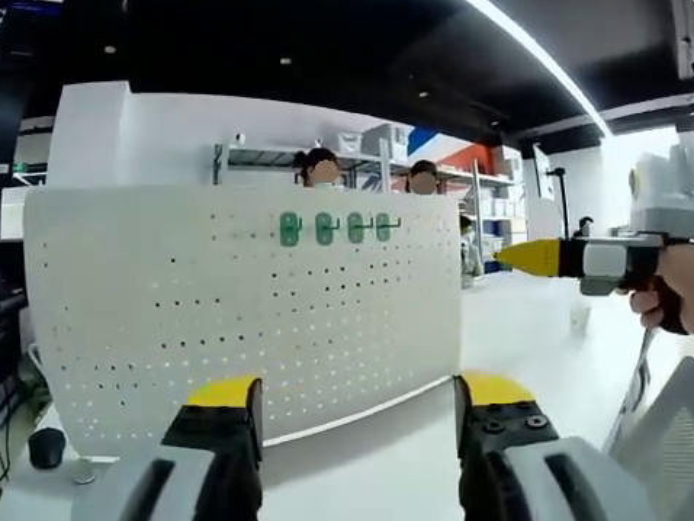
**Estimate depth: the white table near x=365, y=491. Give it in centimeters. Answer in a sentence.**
That's 29 cm.

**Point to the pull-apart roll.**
This image doesn't seem to have a pull-apart roll in it.

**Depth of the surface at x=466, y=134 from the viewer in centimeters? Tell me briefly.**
Approximately 420 cm.

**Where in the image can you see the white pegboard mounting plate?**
x=241, y=317

